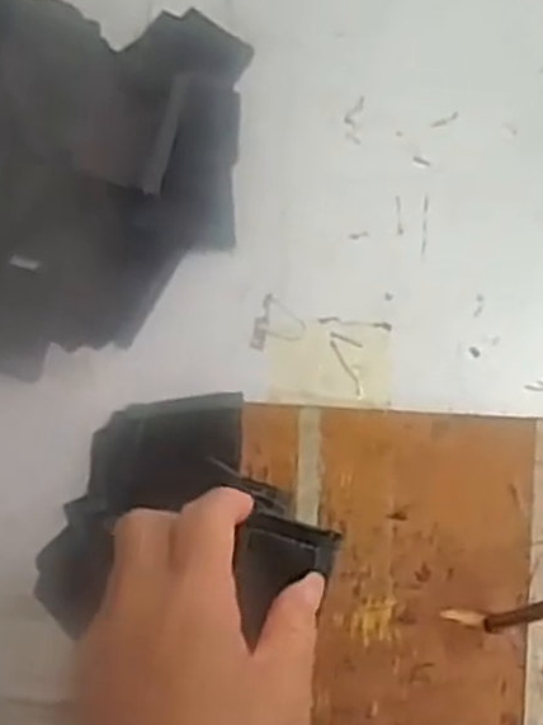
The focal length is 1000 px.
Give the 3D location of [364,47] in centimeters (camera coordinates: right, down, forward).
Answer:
(4.3, -14.3, 49.1)

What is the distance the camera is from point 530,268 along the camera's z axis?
1.505 feet

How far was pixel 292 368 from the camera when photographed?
0.453 metres

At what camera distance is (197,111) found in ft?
1.541

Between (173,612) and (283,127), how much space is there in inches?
9.67

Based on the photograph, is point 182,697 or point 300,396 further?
point 300,396

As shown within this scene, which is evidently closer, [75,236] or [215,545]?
[215,545]

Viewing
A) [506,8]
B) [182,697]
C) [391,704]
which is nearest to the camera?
[182,697]

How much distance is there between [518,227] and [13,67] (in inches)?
9.31

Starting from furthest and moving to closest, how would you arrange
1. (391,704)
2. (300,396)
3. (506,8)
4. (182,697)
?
(506,8)
(300,396)
(391,704)
(182,697)

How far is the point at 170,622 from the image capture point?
0.330m

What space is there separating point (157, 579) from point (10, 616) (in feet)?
0.406

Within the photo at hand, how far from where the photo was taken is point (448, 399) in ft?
1.461

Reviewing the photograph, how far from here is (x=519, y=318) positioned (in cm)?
45.3

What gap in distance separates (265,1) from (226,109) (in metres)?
0.063

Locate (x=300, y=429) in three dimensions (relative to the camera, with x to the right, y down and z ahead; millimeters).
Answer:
(12, 30, 433)

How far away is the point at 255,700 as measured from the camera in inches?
12.84

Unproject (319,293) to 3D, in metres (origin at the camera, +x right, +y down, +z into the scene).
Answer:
(0.022, -0.030, 0.462)

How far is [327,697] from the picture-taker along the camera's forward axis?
0.405 metres

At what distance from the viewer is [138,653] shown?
0.330 meters

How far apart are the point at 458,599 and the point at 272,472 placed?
0.096 metres

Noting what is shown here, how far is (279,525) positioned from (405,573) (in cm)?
5.8

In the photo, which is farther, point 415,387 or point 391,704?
point 415,387
